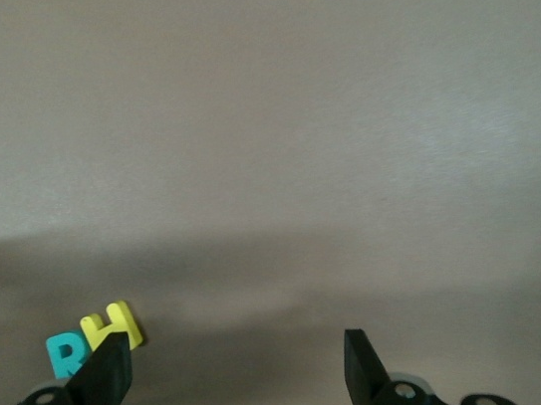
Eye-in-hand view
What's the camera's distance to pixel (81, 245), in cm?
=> 25.1 cm.
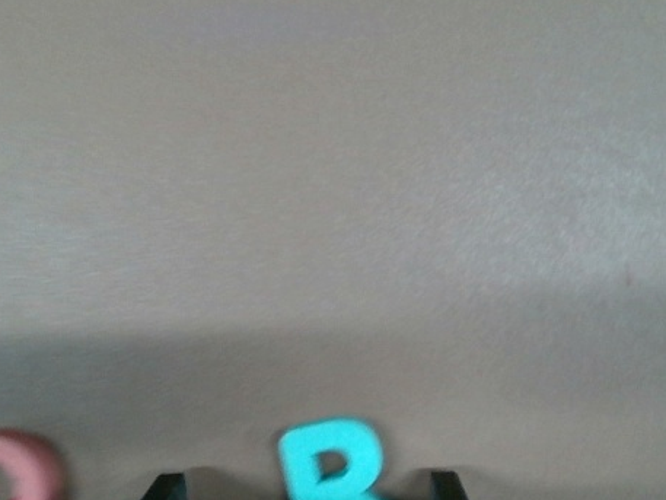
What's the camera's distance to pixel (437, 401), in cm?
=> 15.4 cm.
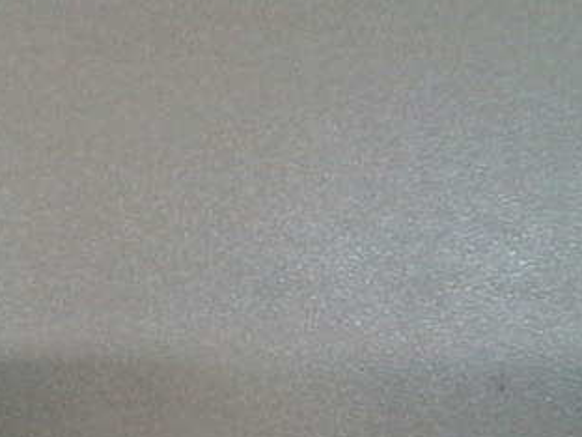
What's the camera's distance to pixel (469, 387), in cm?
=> 16.7 cm.
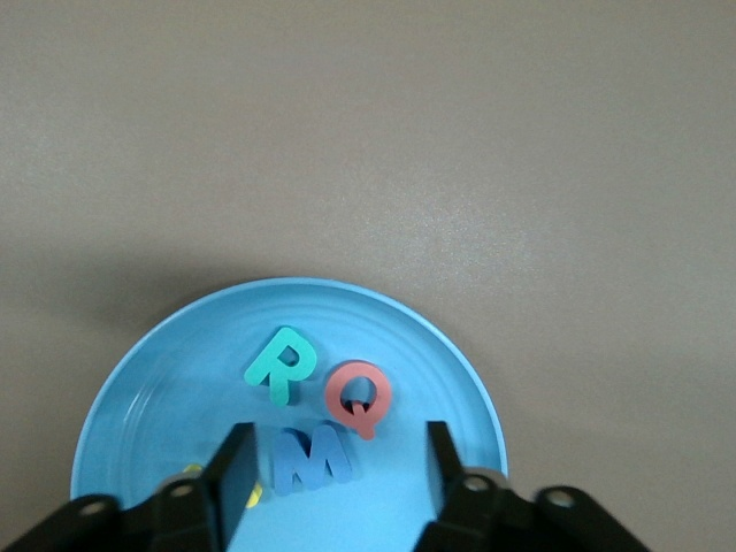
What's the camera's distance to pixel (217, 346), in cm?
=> 21.1 cm.
